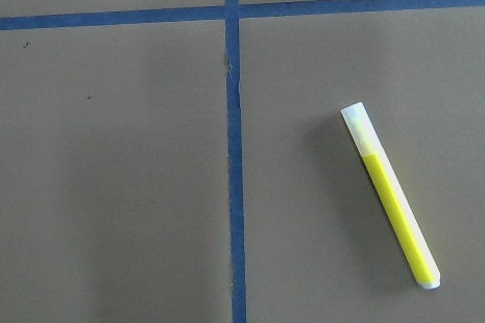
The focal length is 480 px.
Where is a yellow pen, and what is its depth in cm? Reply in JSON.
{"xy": [401, 215], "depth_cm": 32.5}
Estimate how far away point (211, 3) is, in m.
0.358
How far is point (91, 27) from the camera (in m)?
0.367
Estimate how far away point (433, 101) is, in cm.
33.7
